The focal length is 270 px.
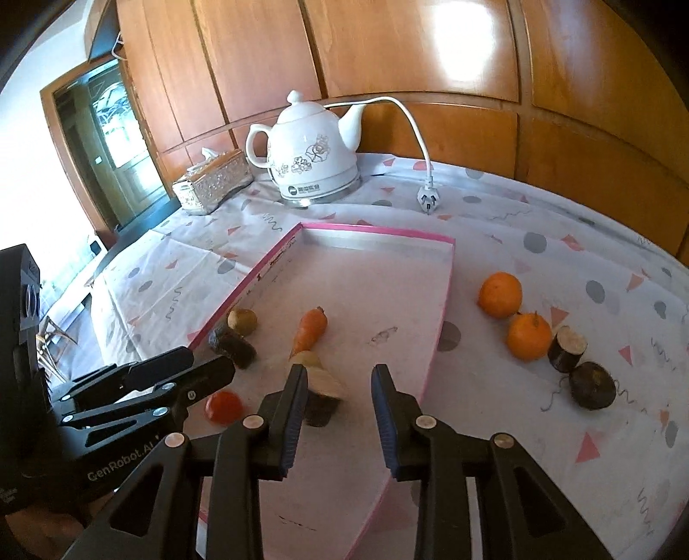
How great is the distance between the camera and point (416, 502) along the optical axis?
0.123 m

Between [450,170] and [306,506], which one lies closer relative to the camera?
[306,506]

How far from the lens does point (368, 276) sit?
26.4 cm

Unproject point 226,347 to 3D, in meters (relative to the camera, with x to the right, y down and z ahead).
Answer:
(-0.086, 0.036, 0.190)

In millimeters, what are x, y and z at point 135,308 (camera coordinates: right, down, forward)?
(-317, 12, 328)

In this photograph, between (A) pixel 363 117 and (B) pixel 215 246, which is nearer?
(B) pixel 215 246

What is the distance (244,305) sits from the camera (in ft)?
0.846

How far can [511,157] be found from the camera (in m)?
0.317

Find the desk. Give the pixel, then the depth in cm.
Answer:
(538, 431), 13.3 cm

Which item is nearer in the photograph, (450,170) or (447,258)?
(447,258)

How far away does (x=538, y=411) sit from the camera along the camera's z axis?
14.3 cm

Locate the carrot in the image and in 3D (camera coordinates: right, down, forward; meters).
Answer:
(309, 331), at (-0.023, 0.024, 0.211)

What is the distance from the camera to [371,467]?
5.65 inches

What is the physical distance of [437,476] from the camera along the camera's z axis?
5.3cm

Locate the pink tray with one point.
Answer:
(430, 344)

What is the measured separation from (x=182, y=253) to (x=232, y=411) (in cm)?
35.5

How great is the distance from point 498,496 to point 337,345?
17.6 cm

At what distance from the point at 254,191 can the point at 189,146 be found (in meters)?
0.615

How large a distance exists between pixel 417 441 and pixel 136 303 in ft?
1.447

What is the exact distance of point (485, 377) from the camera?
0.565 feet
